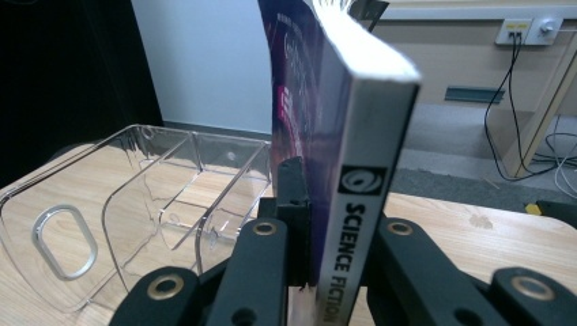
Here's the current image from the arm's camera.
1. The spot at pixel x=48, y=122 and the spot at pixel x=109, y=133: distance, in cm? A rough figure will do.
29
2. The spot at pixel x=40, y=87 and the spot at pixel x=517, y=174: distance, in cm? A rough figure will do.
220
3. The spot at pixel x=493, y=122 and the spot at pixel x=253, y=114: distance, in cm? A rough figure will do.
126
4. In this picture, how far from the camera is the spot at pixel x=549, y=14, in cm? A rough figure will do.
100
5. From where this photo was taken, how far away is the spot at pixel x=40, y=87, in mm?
1287
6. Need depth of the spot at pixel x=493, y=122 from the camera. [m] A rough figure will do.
1.51
